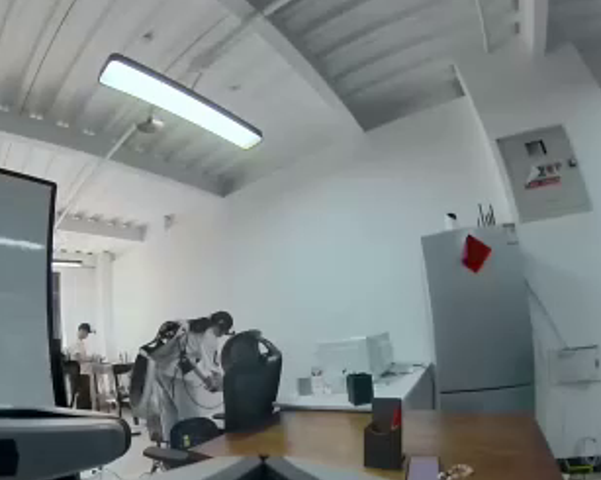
1. The spot at (x=143, y=59): less than 1 metre from camera?
a) Yes
b) No
b
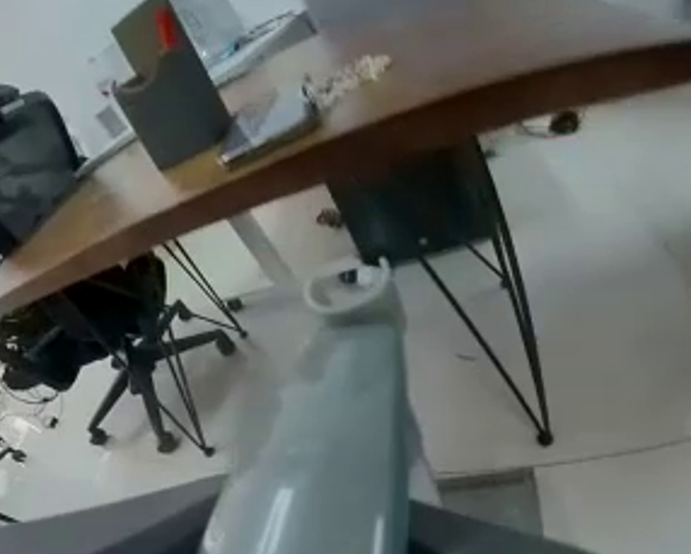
2. The spot at (x=151, y=465): less than 2 metres from camera?
a) No
b) Yes
b
